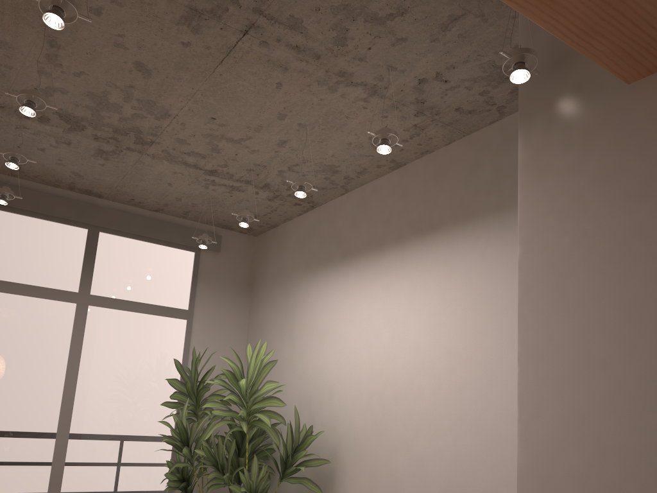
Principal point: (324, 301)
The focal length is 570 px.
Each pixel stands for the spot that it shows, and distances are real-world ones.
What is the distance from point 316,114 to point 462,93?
34.7 inches

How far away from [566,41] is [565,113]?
44 centimetres

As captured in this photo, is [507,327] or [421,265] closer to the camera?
[507,327]

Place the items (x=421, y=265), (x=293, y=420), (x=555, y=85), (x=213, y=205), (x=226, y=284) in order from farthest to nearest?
(x=226, y=284) > (x=213, y=205) > (x=293, y=420) > (x=421, y=265) > (x=555, y=85)

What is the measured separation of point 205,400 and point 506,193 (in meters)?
3.11

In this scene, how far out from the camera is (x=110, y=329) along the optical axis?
16.9ft

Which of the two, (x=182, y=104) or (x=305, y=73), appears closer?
(x=305, y=73)

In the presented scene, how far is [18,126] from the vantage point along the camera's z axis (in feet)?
12.9

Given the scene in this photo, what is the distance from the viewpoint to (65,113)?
3.70 metres

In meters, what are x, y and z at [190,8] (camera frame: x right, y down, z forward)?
(-0.62, -1.35, 2.62)

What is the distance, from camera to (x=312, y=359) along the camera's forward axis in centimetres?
474

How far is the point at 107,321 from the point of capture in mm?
5144

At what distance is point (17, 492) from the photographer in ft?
15.1

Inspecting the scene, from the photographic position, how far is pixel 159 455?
207 inches

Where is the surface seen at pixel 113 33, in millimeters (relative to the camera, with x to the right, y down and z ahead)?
(-1058, -1343, 2841)

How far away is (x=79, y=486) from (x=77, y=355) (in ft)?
3.67

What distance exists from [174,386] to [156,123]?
2254mm

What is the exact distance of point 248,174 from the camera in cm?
447

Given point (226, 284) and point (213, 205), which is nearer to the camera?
point (213, 205)

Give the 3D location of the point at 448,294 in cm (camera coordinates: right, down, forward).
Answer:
(77, -4, 352)

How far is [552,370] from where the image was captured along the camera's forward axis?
79.7 inches

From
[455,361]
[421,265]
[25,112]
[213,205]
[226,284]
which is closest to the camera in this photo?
[25,112]

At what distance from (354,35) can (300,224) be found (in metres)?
2.66
